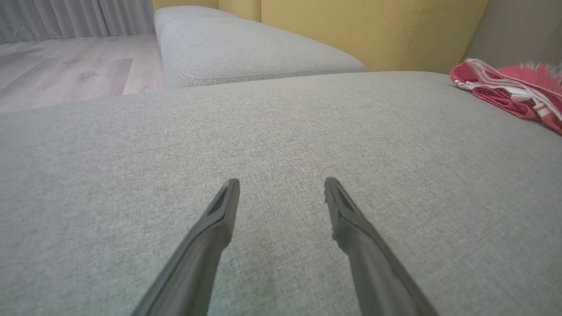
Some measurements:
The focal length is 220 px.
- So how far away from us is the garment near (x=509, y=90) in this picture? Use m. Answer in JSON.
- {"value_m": 0.286}
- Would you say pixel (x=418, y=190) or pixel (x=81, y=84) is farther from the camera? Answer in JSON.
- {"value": "pixel (x=81, y=84)"}
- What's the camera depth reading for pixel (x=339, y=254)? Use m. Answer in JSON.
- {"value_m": 0.107}
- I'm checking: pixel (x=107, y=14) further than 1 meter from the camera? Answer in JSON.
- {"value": true}
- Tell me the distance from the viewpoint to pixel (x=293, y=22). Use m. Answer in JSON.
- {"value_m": 1.027}
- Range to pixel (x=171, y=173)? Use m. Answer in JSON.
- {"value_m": 0.140}
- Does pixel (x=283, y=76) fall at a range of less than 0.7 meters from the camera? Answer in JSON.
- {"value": true}
